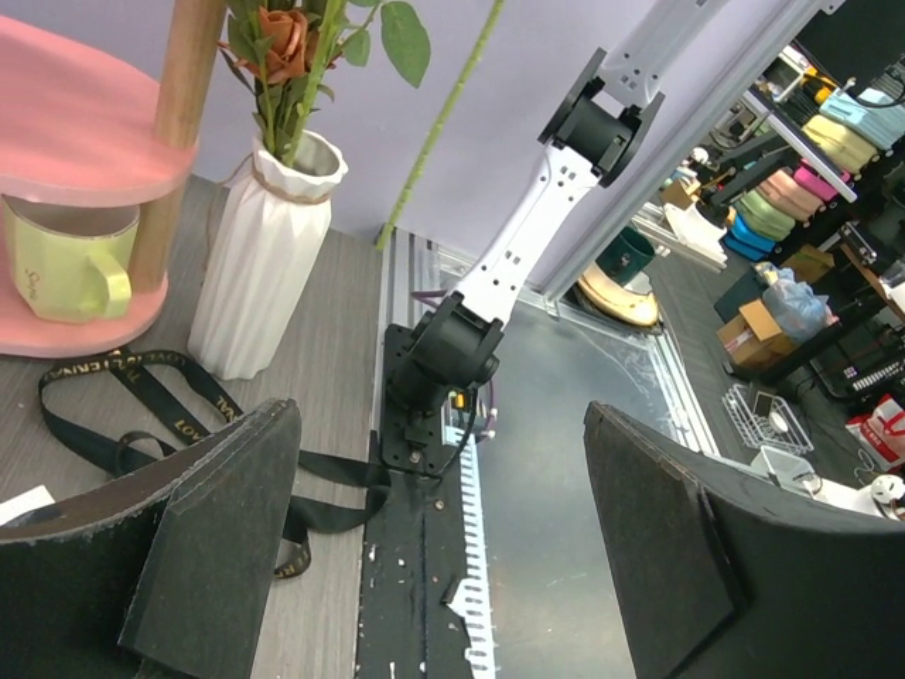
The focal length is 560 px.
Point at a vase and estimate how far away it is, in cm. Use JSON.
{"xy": [275, 222], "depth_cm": 40.9}
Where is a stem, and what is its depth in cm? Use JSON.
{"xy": [388, 227], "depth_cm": 79.7}
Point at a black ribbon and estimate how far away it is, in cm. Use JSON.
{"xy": [118, 459], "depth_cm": 42.4}
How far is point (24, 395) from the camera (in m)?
0.434
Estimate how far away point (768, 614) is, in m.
0.065
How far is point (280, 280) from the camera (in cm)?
45.2
